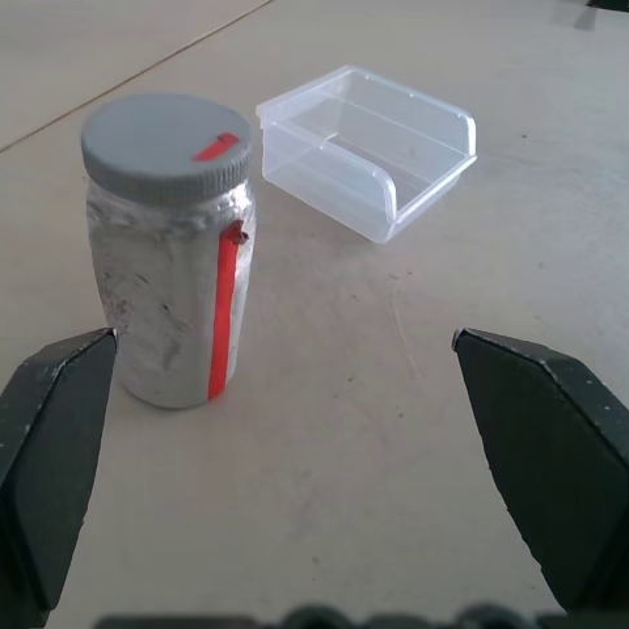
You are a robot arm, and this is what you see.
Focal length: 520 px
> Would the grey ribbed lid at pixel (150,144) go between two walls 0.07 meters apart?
Yep.
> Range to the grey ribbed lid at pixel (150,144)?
0.138 meters from the camera.
